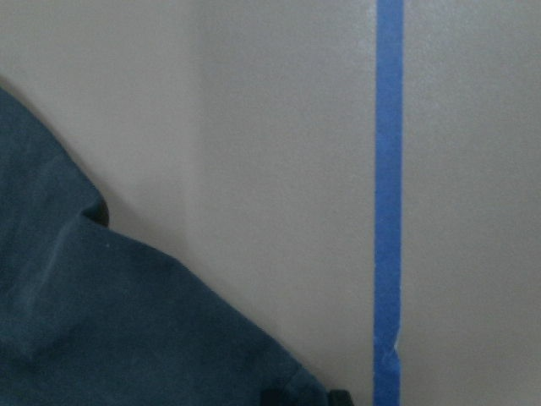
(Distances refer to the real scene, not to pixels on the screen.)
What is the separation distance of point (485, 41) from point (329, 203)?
83mm

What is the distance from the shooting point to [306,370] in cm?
15.1

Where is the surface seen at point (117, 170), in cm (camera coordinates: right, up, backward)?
(-6.8, 1.4, -17.4)

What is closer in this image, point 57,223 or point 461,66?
point 461,66

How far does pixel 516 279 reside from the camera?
141 mm

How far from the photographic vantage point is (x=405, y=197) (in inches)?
5.87

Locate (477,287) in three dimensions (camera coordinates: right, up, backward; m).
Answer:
(0.076, -0.031, -0.144)

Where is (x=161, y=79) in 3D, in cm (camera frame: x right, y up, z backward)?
(-4.8, 5.3, -17.0)

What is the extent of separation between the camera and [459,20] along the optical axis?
14.6 cm

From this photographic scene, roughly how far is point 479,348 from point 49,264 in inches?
6.98

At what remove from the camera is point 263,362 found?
154mm

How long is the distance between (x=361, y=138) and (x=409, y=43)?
4.0cm

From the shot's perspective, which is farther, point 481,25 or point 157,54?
point 157,54

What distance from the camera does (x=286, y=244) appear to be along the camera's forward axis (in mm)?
159

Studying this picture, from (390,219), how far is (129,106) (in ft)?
0.398

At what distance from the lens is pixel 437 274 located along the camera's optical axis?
0.147 meters

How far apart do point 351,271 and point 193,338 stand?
6.9cm

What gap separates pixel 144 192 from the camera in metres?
0.172

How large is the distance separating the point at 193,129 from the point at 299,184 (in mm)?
51

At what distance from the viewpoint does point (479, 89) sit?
0.145 m
